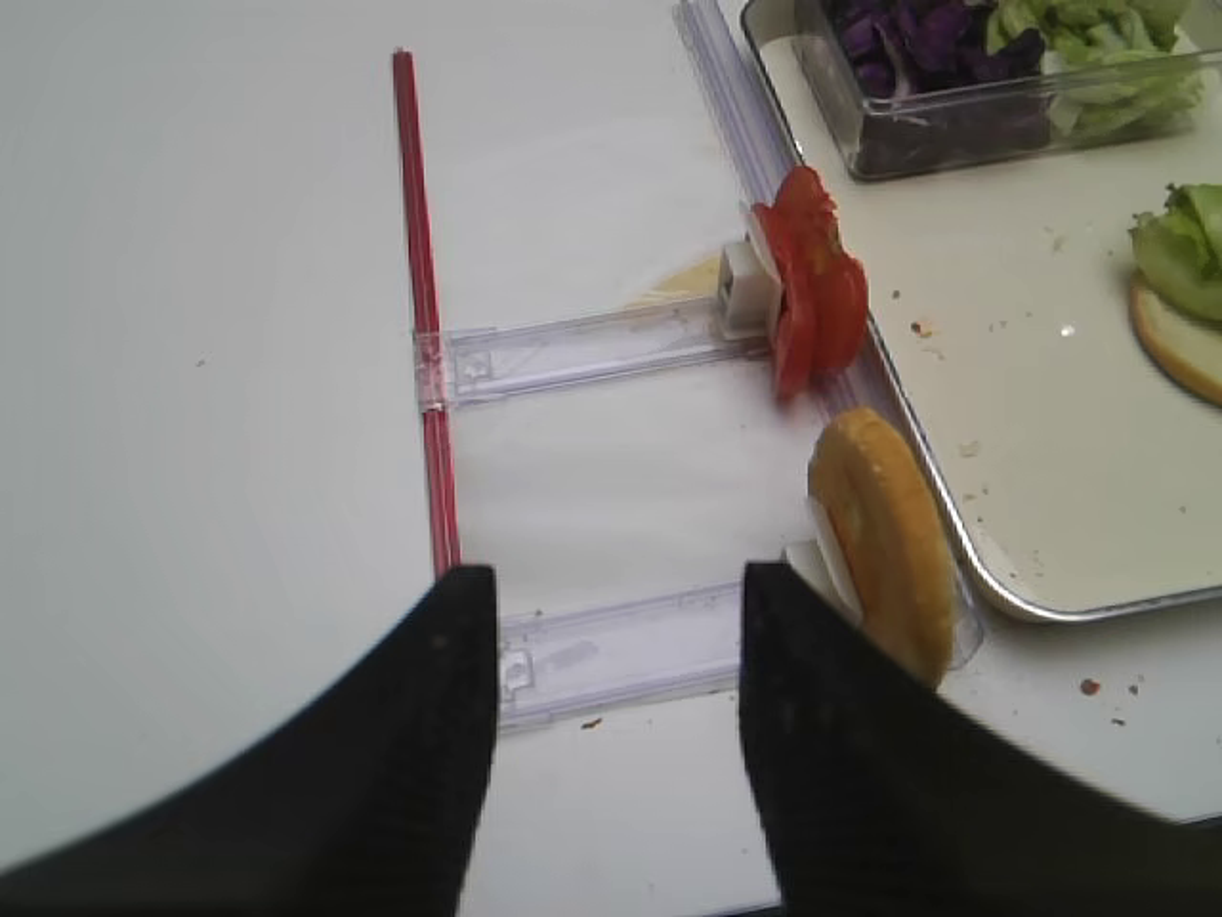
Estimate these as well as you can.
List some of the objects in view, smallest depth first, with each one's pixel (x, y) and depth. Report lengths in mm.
- bread slice: [877, 499]; 267 mm
- red strip: [445, 547]; 360 mm
- white tray: [1075, 480]; 364 mm
- bread slice: [1184, 346]; 382 mm
- green lettuce: [1179, 251]; 384 mm
- clear plastic rail: [468, 367]; 407 mm
- clear plastic container: [877, 138]; 439 mm
- purple cabbage: [896, 48]; 457 mm

